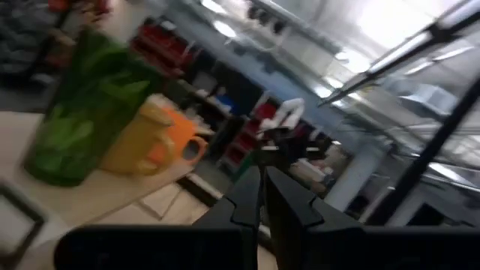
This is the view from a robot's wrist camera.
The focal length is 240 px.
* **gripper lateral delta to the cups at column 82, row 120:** Left by 16.9 cm
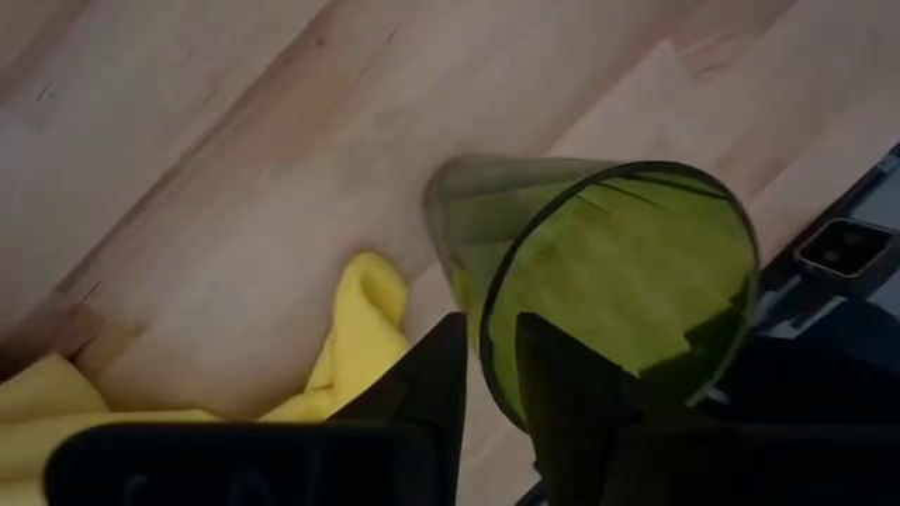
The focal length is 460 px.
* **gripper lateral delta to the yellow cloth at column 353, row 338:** Left by 6.6 cm
